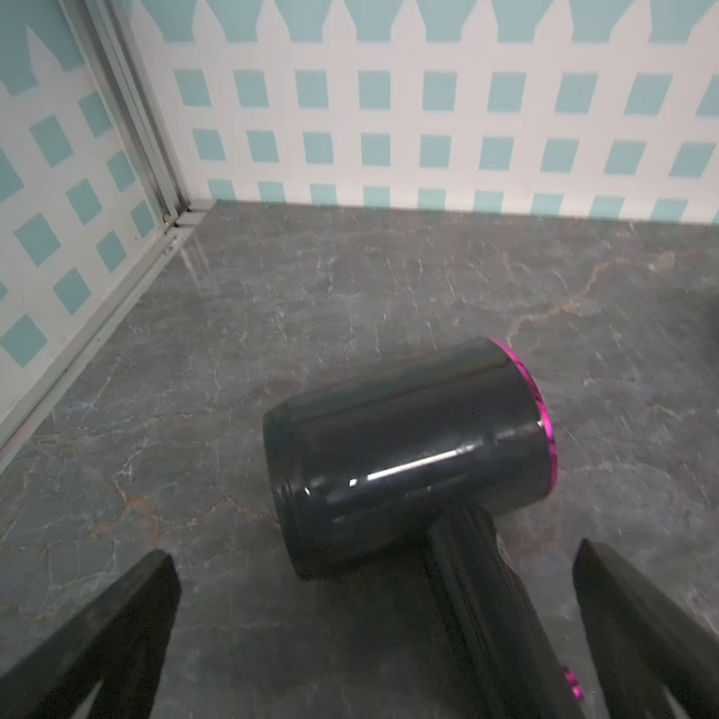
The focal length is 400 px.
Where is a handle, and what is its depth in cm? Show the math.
Position in the image: (519, 670)
Edges: (462, 639), (532, 605)
Apparent size = √((532 − 462)² + (639 − 605)²) = 78 px
Physical size ≈ 2.7 cm
Distance = focal length × physical size ÷ apparent size = 400 × 2.7 ÷ 78 = 13.8 cm
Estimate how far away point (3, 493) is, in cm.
21.6
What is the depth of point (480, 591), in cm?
13.9
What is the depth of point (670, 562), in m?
0.19
